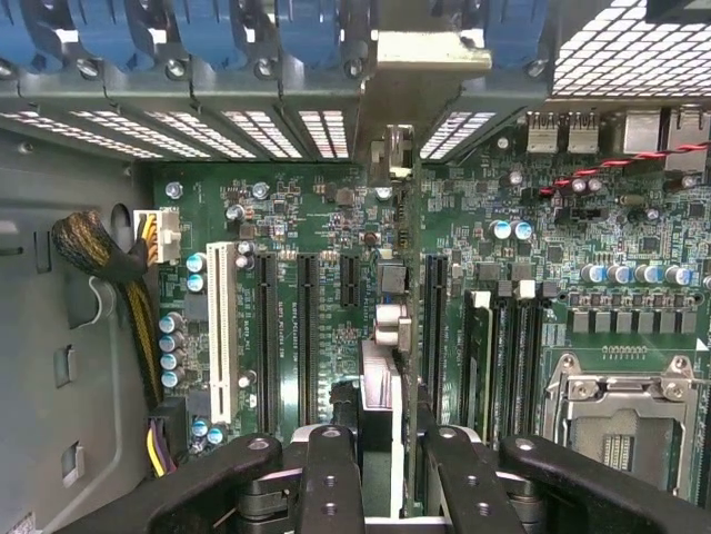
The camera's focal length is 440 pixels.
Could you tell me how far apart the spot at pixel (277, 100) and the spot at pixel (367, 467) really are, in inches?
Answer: My estimate is 3.9 in.
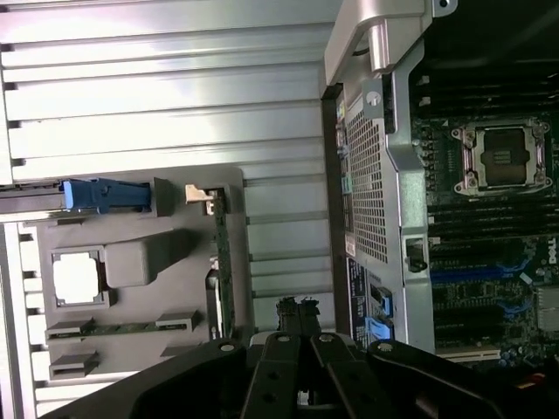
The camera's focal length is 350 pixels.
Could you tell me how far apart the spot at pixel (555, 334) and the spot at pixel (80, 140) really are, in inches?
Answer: My estimate is 21.2 in.
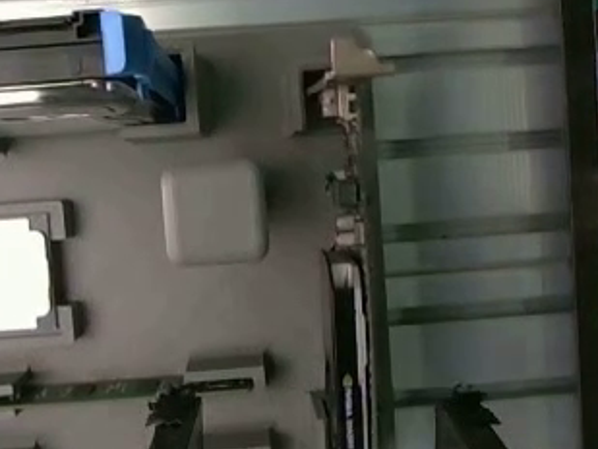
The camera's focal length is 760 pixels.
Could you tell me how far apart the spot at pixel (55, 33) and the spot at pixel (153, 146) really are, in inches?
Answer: My estimate is 5.9 in.
